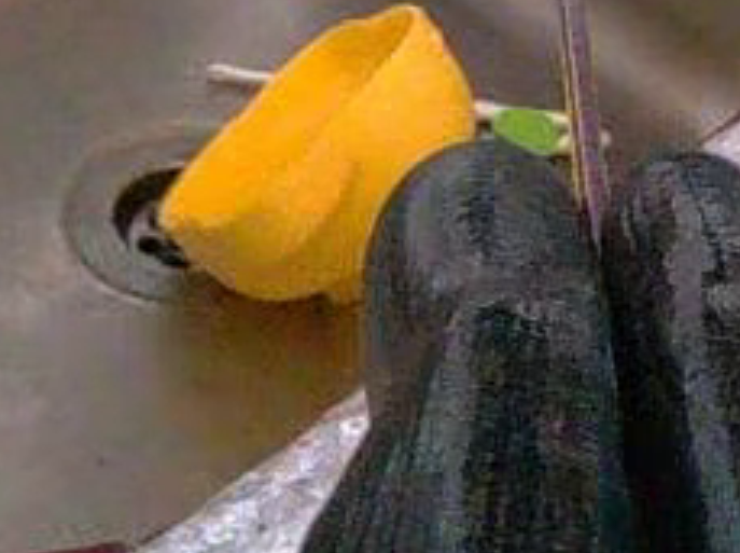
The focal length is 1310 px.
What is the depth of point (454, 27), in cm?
54.9
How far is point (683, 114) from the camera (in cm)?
52.2
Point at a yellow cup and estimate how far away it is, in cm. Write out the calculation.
Pixel: (276, 208)
Endpoints: (227, 283), (445, 40)
Size in pixels = √((445 - 227)² + (283 - 40)²) = 326 px
True size ≈ 10.2 cm
Depth = focal length × true size / size in pixels = 1310 × 10.2 / 326 = 41.0 cm
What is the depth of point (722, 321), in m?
0.07
